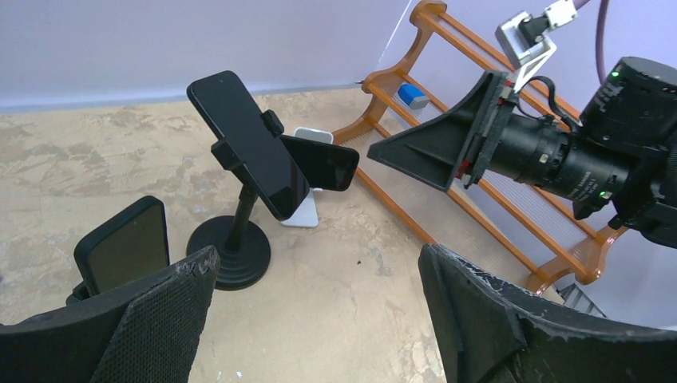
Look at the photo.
Viewed in portrait after a clockwise quarter-turn, does the black phone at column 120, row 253 lie toward the bottom or top? Answer: top
Should someone who says the black phone appears right of the gripper in the wrist camera view be corrected? Answer: yes
